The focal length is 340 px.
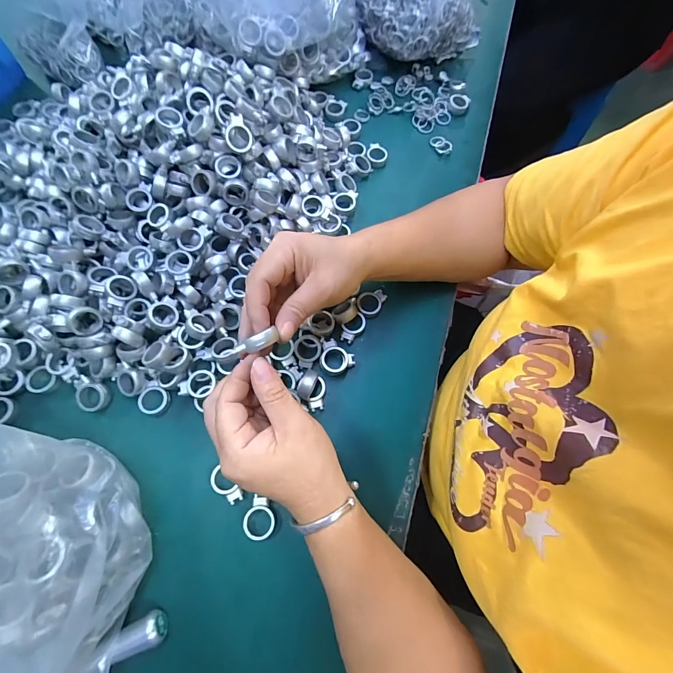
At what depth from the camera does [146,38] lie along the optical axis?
0.439 m

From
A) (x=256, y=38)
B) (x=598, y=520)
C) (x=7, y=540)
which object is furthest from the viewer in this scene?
(x=256, y=38)

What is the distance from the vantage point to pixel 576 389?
0.206 metres

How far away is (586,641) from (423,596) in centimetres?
12.0

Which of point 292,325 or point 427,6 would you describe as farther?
point 427,6

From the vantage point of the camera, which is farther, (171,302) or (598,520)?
(171,302)

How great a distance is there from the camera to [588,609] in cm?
14.1

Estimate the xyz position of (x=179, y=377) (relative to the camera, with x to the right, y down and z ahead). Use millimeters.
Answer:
(-144, 37, 309)

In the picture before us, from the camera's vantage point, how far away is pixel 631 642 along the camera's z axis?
0.415ft

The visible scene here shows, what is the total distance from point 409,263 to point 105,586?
0.335 m

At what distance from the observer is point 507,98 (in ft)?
2.621

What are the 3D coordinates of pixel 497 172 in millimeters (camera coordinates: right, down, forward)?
(458, -465, 962)

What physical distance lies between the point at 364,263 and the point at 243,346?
11.9cm

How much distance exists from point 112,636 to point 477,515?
271mm

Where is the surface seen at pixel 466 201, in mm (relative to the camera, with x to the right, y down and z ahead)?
(124, -129, 323)

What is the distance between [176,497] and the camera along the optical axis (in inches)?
11.44

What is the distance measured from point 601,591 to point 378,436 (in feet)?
0.627

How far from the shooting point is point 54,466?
233 millimetres

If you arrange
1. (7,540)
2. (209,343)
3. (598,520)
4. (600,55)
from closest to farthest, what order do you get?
1. (598,520)
2. (7,540)
3. (209,343)
4. (600,55)

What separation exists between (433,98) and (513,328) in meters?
0.371

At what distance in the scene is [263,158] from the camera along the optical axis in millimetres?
357

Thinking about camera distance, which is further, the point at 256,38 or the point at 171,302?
the point at 256,38

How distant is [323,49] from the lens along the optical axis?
1.356 ft
